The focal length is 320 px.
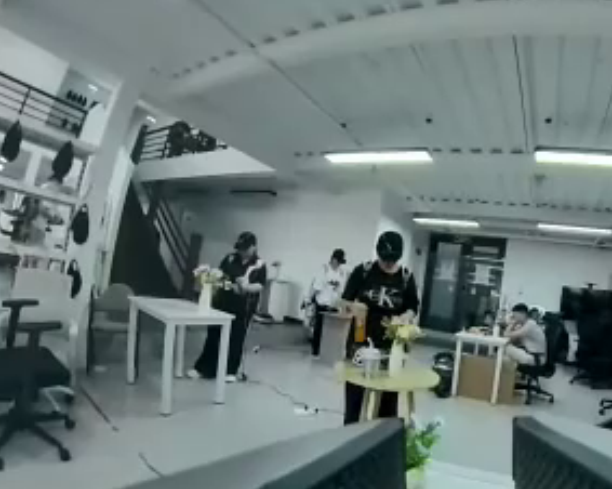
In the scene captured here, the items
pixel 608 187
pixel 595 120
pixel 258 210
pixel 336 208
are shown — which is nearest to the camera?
pixel 595 120

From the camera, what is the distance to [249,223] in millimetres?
5744

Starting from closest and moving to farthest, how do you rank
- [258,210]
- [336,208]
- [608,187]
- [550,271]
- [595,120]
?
[595,120]
[608,187]
[550,271]
[336,208]
[258,210]

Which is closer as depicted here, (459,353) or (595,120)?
(595,120)

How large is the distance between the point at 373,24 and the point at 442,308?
3690mm

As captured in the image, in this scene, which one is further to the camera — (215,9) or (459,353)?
(459,353)

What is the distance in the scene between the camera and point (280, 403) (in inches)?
113.20

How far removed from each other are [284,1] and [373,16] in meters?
0.608

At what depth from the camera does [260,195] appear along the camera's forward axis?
567.8cm

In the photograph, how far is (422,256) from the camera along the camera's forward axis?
4666mm

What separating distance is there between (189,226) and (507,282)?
5.509 m

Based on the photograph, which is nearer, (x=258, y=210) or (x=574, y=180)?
(x=574, y=180)

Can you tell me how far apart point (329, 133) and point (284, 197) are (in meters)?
1.745

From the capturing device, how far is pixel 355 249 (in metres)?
4.638

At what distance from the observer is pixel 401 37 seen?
1803 millimetres

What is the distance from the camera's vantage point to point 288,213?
534.7 centimetres

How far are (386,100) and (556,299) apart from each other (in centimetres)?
346.5

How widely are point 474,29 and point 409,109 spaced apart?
4.616ft

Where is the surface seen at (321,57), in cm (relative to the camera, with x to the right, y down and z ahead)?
(2.8, -132.8, 226.7)

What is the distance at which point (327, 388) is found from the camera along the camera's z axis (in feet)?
10.915

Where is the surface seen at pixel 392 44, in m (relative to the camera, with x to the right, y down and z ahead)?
(0.450, -1.278, 1.883)

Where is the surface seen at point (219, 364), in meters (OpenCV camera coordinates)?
(-0.759, 0.974, 2.831)

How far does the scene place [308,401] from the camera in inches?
116.68
